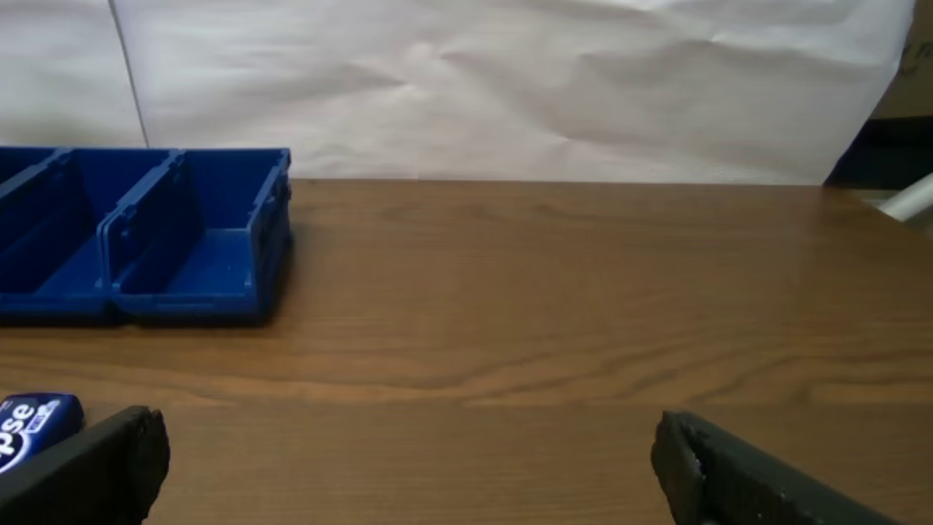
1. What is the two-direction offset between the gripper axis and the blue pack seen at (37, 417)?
left: 20.1 centimetres, down: 13.3 centimetres
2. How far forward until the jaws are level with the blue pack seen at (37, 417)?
12.3 centimetres
